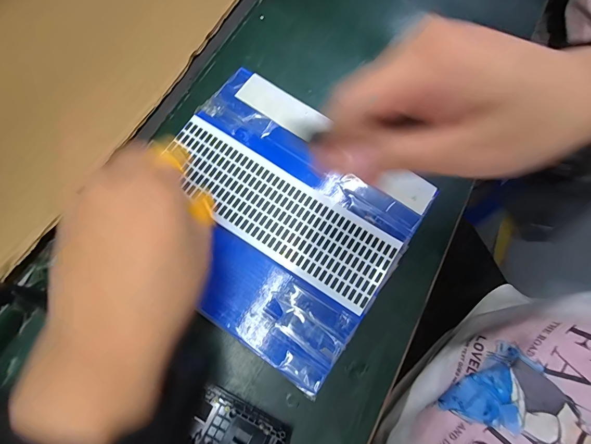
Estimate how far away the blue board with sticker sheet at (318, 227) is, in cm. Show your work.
Edge pixels: (177, 135), (393, 272)
True size: about 20.8 cm
Size in pixels = sqrt((393 - 177)^2 + (272 - 135)^2) = 256 px
Focal length: about 320 px
Distance from the camera = focal length * true size / size in pixels = 320 * 20.8 / 256 = 26.0 cm
